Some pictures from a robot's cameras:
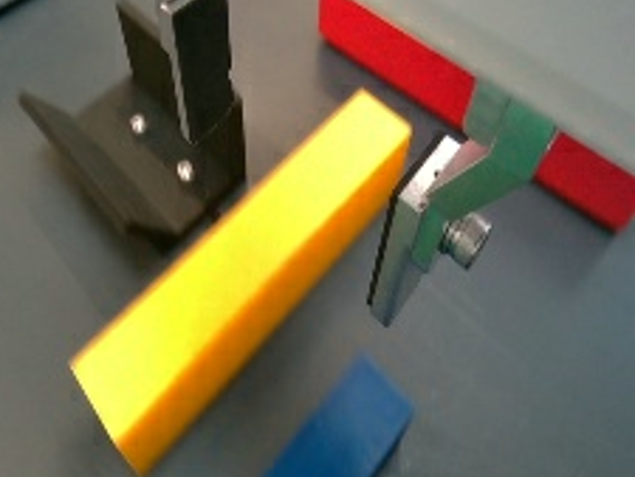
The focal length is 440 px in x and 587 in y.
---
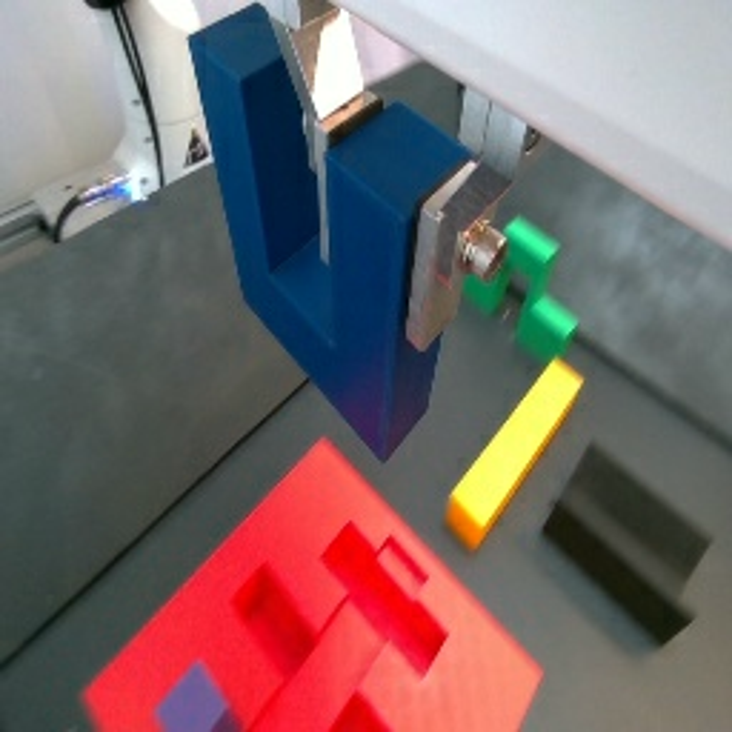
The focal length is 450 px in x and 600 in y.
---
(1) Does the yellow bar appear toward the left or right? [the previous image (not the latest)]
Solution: left
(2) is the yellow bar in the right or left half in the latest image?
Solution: right
